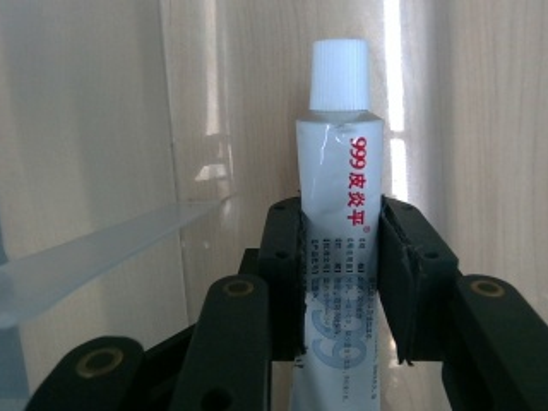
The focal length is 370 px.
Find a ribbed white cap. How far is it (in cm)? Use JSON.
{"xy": [339, 81], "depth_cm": 8.6}
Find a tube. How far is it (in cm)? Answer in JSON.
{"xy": [339, 131], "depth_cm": 8.4}
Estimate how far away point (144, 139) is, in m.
0.128
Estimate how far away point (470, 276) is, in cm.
7.5
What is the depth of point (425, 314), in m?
0.075
